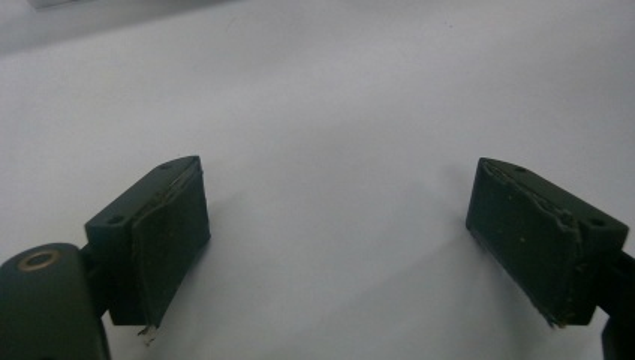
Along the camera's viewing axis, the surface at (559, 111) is 13.7 centimeters out.
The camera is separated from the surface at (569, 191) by 11.2 centimeters.
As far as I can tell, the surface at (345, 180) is 11.5 centimeters from the camera.
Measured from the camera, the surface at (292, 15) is 17.2 centimeters away.
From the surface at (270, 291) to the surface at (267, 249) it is 1.3 centimeters.
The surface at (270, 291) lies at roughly 9.4 centimeters from the camera.
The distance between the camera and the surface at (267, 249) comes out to 10.1 centimeters.
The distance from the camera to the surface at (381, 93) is 14.0 centimeters.
